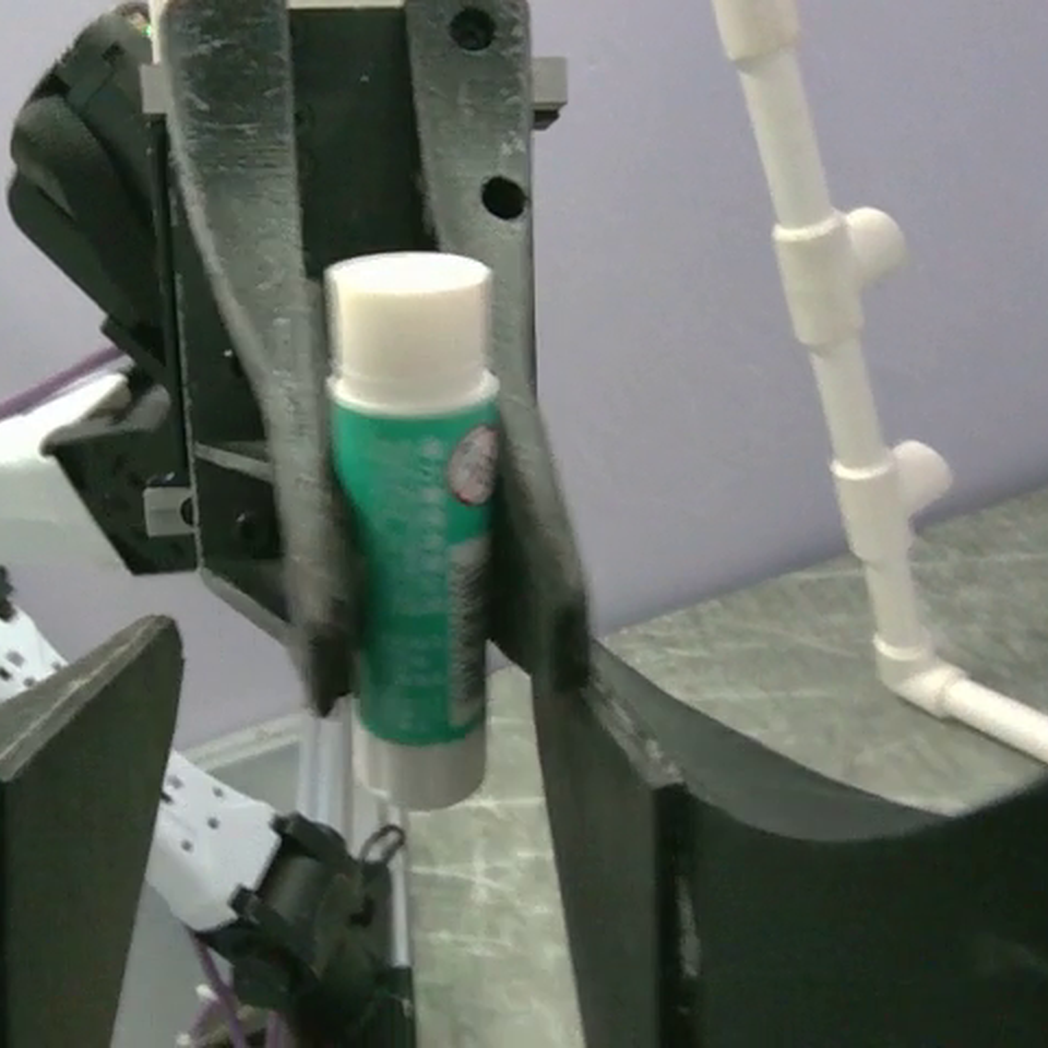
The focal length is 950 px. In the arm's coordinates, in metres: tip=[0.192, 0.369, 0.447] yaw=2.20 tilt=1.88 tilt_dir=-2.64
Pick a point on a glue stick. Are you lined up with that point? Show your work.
Glue stick: at (413, 387)
Going straight down, the gripper lands at: (358, 638)
Gap right in the picture ≈ 0.026 m
Gap up in the picture ≈ -0.022 m, ignoring height (the point only appears above the landing spot because of the viewpoint)
Picture right, in the arm's axes = (cos(yaw), sin(yaw)) = (cos(2.20), sin(2.20)) = (-0.589, 0.808)
Picture up, in the arm's axes = (-sin(yaw), cos(yaw)) = (-0.808, -0.589)
Move = gap right × picture right + gap up × picture up = 0.026 × (-0.589, 0.808) + (-0.022) × (-0.808, -0.589) = (0.002, 0.034) m
Goal = tip + move = (0.192, 0.369) + (0.002, 0.034) = (0.194, 0.403) m
Distance to move = √(0.002² + 0.034²) = 0.034 m
Lined up (within 0.02 m)? 0.034 ≥ 0.02, so no
